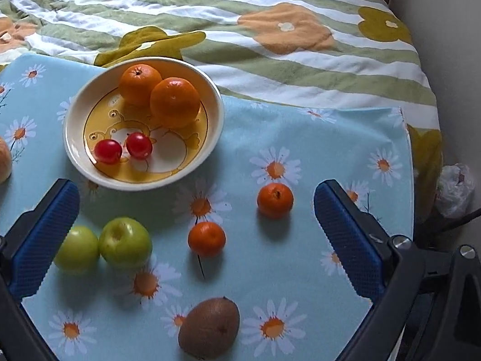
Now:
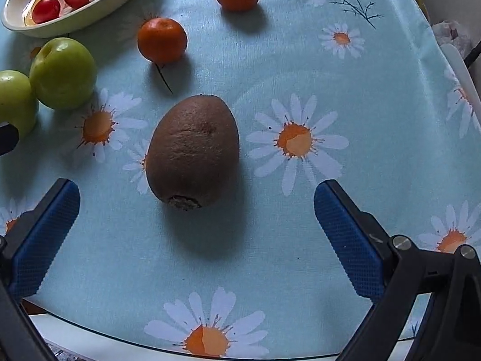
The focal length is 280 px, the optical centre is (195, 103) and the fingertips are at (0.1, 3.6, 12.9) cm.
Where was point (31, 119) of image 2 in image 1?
[92, 265]
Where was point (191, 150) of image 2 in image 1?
[210, 340]
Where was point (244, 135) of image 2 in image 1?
[243, 319]
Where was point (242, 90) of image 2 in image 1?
[252, 288]
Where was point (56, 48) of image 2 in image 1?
[122, 230]
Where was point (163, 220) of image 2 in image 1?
[179, 354]
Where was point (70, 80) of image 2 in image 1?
[131, 259]
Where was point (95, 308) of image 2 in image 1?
out of view
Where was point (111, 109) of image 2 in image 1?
[158, 274]
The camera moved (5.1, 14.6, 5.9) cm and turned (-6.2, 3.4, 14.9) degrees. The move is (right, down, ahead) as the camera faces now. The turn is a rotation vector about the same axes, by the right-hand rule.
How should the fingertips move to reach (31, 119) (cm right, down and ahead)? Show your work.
Same point in image 1: (92, 265)
Lens distortion: too large to triangulate
Estimated depth ≈ 18.3 cm
Right of the camera ≈ -12.3 cm
Down from the camera ≈ 1.2 cm
From the fingertips = (right, down, depth) − fingertips = (-12.3, 1.2, 18.3) − (0.1, 3.6, 12.9) = (-12.4, -2.4, 5.4) cm
Would closing now pinch that exact spot? no
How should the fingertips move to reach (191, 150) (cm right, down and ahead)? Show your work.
Same point in image 1: (210, 340)
Lens distortion: too large to triangulate
Estimated depth ≈ 13.2 cm
Right of the camera = (x − centre x) × depth / focal length = (191 − 195) × 13.2 / 280 = -0.2 cm
Down from the camera = (y − centre y) × depth / focal length = (150 − 103) × 13.2 / 280 = 2.2 cm
From the fingertips = (right, down, depth) − fingertips = (-0.2, 2.2, 13.2) − (0.1, 3.6, 12.9) = (-0.3, -1.4, 0.3) cm
Would closing now pinch that exact spot? maybe
